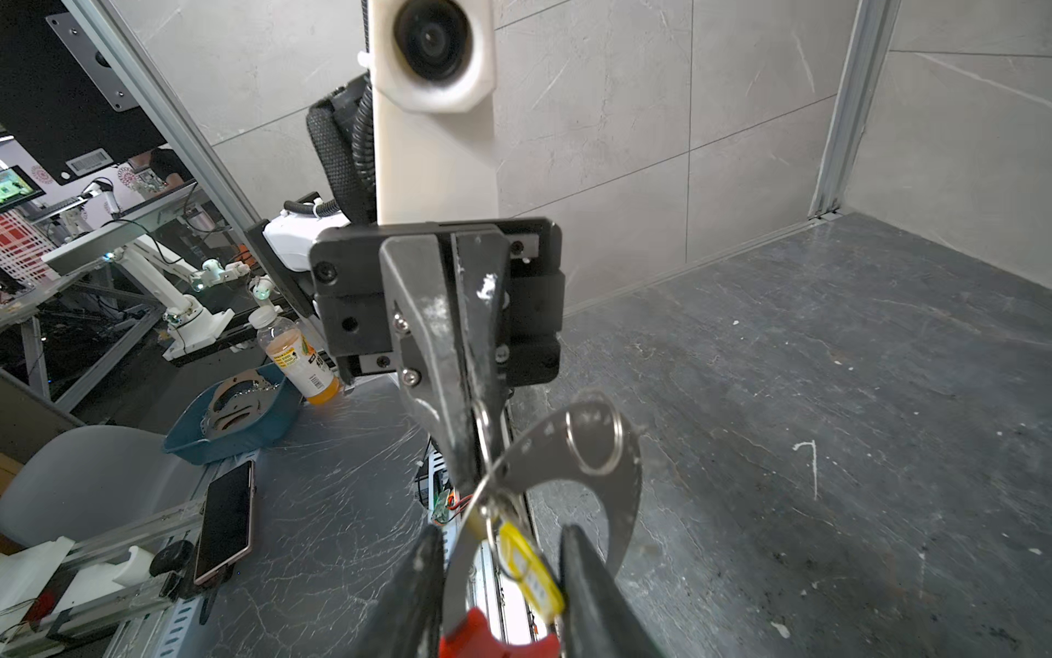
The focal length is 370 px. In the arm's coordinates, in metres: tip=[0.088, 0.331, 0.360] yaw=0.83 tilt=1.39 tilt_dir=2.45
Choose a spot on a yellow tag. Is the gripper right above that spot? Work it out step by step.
Yellow tag: at (545, 604)
Going straight down, the gripper lands at: (497, 540)
Error right in the image ≈ 0.013 m
Error up in the image ≈ -0.017 m
Image right, in the arm's axes = (cos(yaw), sin(yaw)) = (cos(0.83), sin(0.83)) = (0.675, 0.738)
Image up, in the arm's axes = (-sin(yaw), cos(yaw)) = (-0.738, 0.675)
Move = error right * image right + error up * image up = 0.013 * (0.675, 0.738) + (-0.017) * (-0.738, 0.675) = (0.021, -0.002) m
Target = tip + move = (0.088, 0.331) + (0.021, -0.002) = (0.109, 0.329) m
Length of the move = sqrt(0.021^2 + (-0.002)^2) = 0.021 m
Lined up (within 0.02 m)? 0.021 >= 0.02, so no
